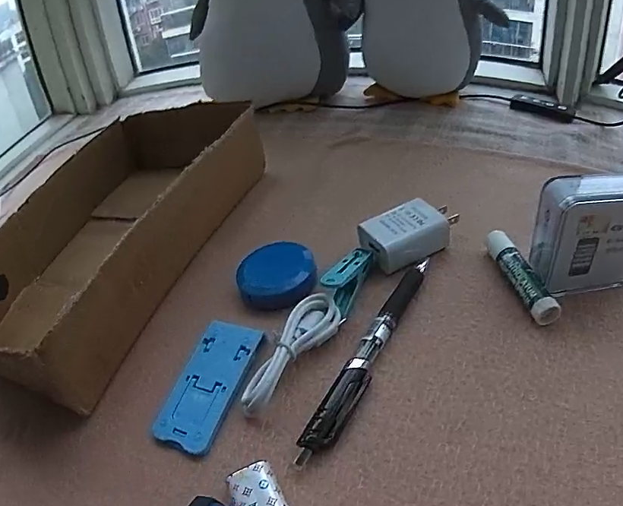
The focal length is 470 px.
Q: If I'm looking through this camera, how far away is the spot at pixel [276, 1] (cm)?
A: 45.0 centimeters
Q: How far into the scene is the spot at pixel [577, 441], counting from the camera (cm)?
A: 17.9 centimeters
Q: Say the depth of the spot at pixel [142, 17]. (in cm)
A: 69.3 centimeters
Q: I'm checking: the spot at pixel [326, 317] further than 10 centimeters from the camera? Return a boolean.
A: true
Q: Is the spot at pixel [250, 52] nearer than 100 centimeters to the camera or not? Return a boolean.
A: true
